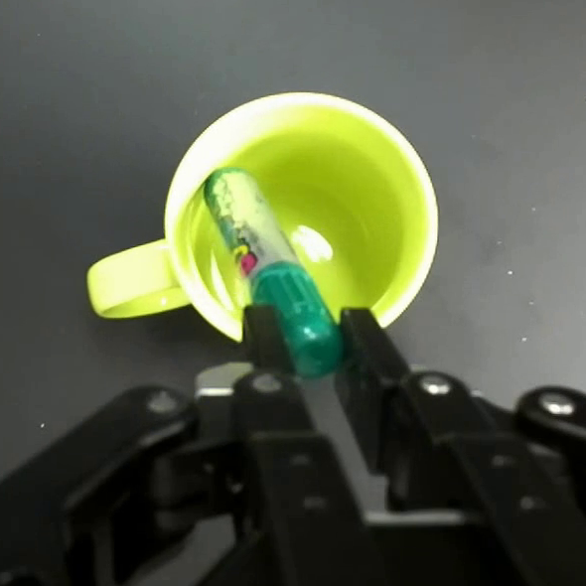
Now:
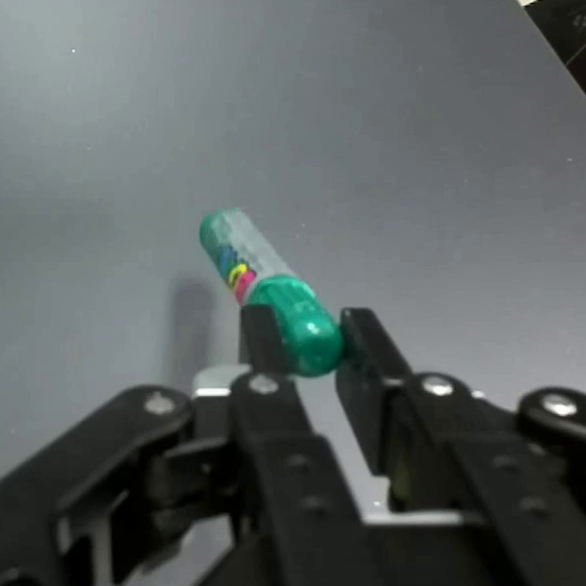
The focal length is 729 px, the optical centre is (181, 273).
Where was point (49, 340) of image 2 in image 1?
[294, 11]
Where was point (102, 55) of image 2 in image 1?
out of view
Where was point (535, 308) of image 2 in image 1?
out of view
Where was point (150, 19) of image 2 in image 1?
out of view
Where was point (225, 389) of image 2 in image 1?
on the gripper
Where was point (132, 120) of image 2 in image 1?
out of view
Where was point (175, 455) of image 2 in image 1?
on the gripper
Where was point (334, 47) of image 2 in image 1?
out of view
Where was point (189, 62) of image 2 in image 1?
out of view
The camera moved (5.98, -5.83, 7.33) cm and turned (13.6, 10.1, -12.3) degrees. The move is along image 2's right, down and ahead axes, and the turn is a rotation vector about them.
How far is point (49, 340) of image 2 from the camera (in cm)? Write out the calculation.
In image 1: (294, 11)
Lens distortion: small
Without the rotation = (294, 11) rotated by (-13.6, -10.1, 12.3) degrees = (194, 210)
Disparity in x = 194 - 49 = 145 px
Pixels from centre = 194 - 181 = 13 px
Depth = (focal length * move right - pixels from centre * move ahead) / disparity = (729 * 5.98 - 13 * 7.33) / 145 = (4359.42 - 95.29) / 145 = 4264.13 / 145 = 29.4 cm
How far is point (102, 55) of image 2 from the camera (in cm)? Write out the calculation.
In image 1: out of view, so can't triangulate
Depth ≈ 34.3 cm
